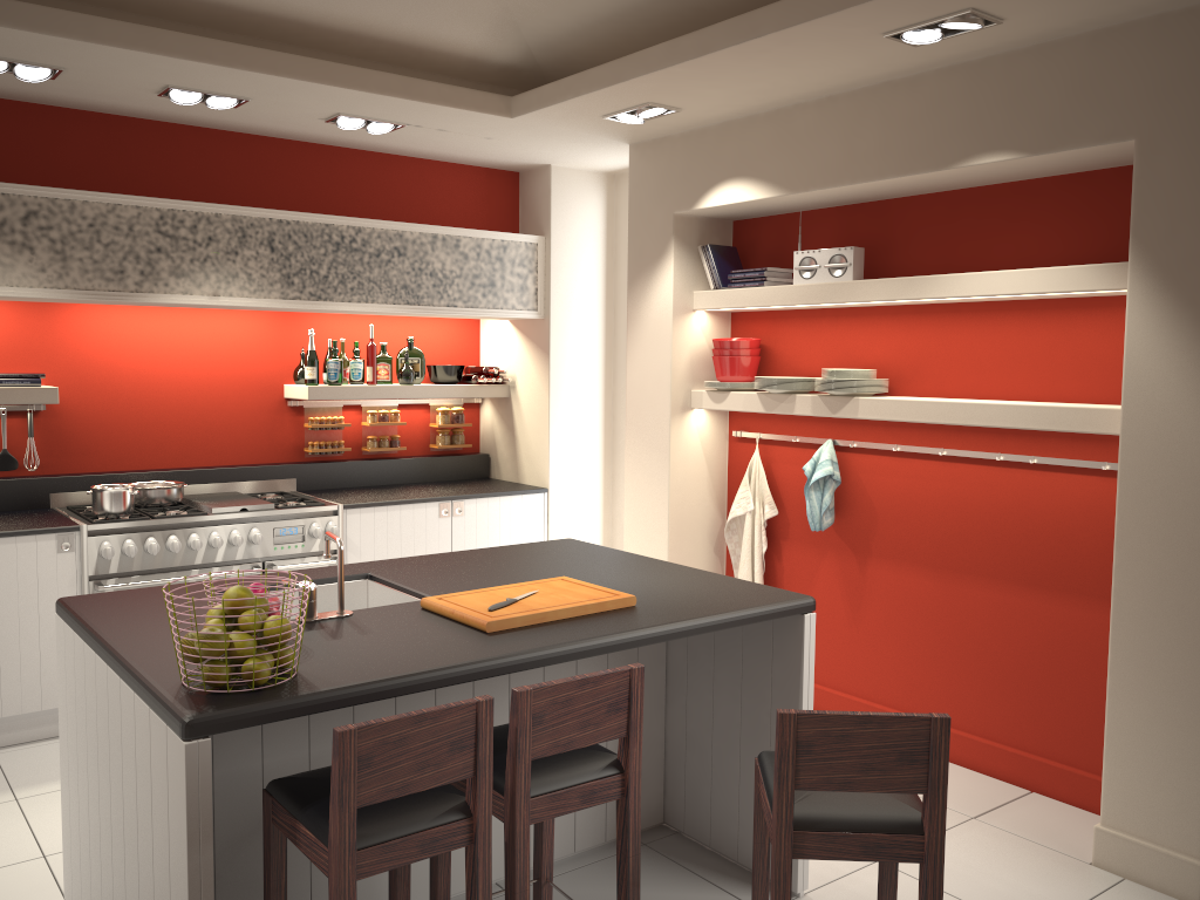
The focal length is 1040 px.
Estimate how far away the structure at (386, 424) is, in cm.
659.0
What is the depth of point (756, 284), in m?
5.35
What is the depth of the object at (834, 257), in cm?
498.0
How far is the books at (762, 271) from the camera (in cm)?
535.5
